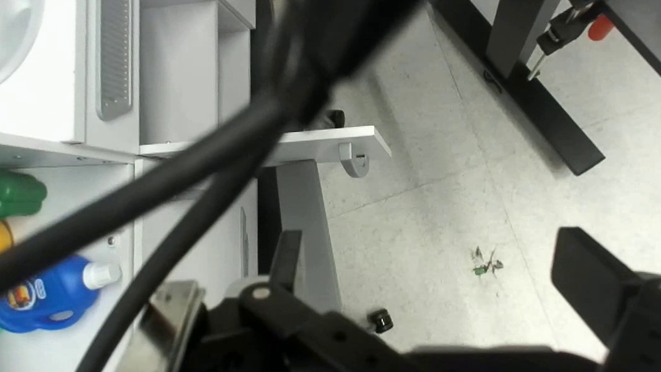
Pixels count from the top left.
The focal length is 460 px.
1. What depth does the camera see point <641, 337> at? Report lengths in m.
0.087 metres
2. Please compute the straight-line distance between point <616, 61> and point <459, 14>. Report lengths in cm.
38.6 centimetres
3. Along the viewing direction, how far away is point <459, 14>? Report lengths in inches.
44.7 inches
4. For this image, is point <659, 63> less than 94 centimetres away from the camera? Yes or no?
yes
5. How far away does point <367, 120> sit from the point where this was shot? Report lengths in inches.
48.9 inches
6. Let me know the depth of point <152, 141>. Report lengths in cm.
66.0 centimetres
